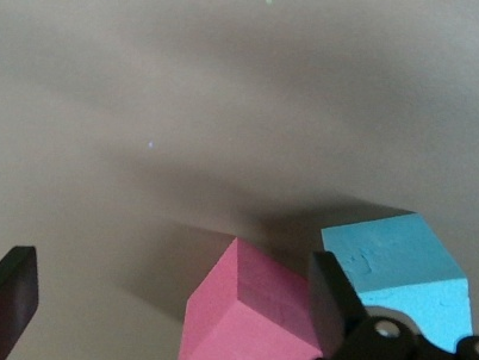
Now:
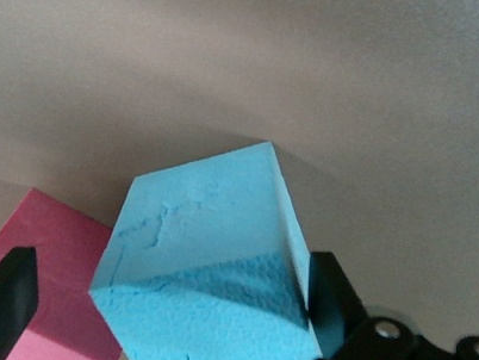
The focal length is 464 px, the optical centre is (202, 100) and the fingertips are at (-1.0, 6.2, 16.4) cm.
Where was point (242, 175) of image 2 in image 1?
[410, 233]
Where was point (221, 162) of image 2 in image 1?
[388, 223]
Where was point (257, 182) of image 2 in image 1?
[425, 237]
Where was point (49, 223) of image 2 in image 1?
[256, 262]
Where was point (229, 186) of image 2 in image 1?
[404, 239]
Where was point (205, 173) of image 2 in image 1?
[379, 230]
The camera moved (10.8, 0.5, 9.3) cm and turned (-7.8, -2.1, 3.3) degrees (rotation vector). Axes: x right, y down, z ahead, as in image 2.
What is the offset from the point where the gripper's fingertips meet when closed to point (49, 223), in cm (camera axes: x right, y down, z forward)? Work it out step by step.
In image 1: (256, 262)
Lens distortion: small
With the camera's turn undone = (256, 262) rotated by (7.8, 2.1, -3.3) degrees = (278, 191)
Disparity in x = 278 − 49 = 229 px
Pixels from centre = 278 − 202 = 76 px
Depth = (focal length × move right − pixels from centre × move ahead) / disparity = (464 × 10.8 − 76 × 9.3) / 229 = (5011.2 − 706.8) / 229 = 4304.4 / 229 = 18.8 cm
Right of the camera = (x − centre x) × depth / focal length = (49 − 202) × 18.8 / 464 = -6.2 cm
Down from the camera = (y − centre y) × depth / focal length = (223 − 100) × 18.8 / 464 = 5.0 cm
Offset = (right, down, depth) − fingertips = (-6.2, 5.0, 18.8) − (-1.0, 6.2, 16.4) = (-5.2, -1.2, 2.4) cm
Between the fingers? no
